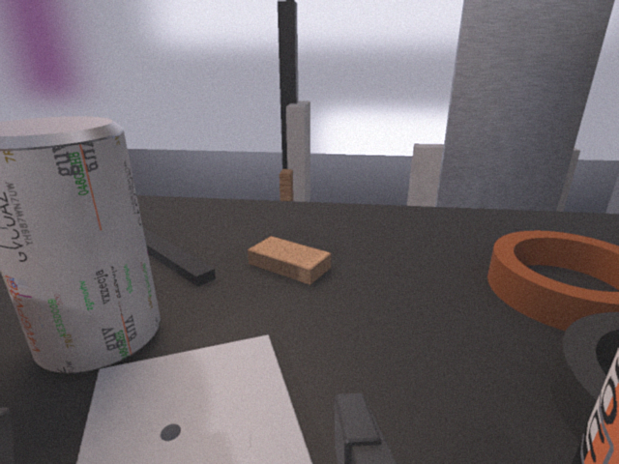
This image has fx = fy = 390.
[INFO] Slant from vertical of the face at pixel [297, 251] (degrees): 90°
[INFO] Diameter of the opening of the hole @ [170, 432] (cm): 0.8 centimetres
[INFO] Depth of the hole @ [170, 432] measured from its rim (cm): 0.7 centimetres
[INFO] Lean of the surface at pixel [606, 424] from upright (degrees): 0°
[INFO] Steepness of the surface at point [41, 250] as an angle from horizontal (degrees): 90°
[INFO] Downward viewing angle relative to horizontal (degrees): 24°
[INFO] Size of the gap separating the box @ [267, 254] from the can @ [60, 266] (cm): 8.2 centimetres
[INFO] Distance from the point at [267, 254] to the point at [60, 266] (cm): 14.5 centimetres
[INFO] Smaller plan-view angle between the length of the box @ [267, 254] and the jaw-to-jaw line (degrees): 35°
